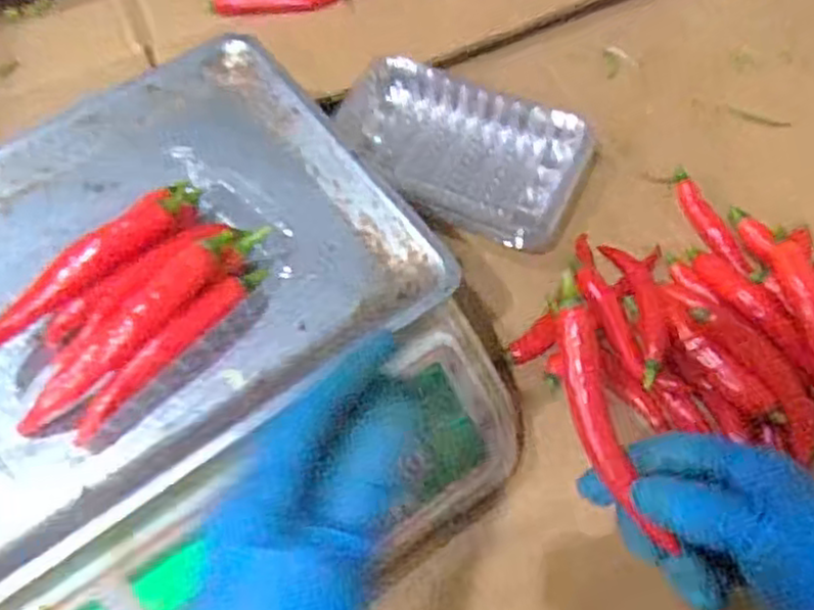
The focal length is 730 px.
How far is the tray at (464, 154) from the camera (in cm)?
55.5
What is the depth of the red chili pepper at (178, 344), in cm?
36.9
